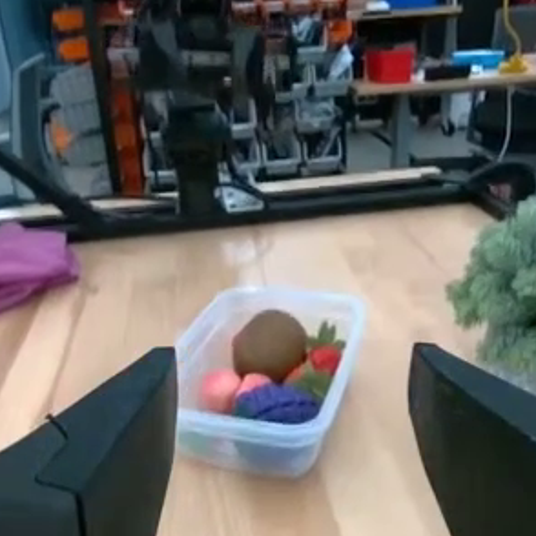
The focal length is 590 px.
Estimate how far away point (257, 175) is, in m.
2.475
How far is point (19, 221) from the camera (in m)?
0.822
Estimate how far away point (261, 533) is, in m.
0.329
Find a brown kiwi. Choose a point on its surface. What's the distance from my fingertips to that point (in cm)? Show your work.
Where the fingertips would meet: pixel (291, 370), depth ≈ 10.9 cm
Brown kiwi: pixel (270, 340), depth ≈ 43.2 cm
Forward = object depth − fingertip depth = 43.2 − 10.9 = 32.3 cm
Right of the fingertips ≈ 1.6 cm
Down from the fingertips ≈ 3.3 cm
Straight-line distance = √(forward² + right² + down²) = √(32.3² + 1.6² + 3.3²) = 32.5 cm
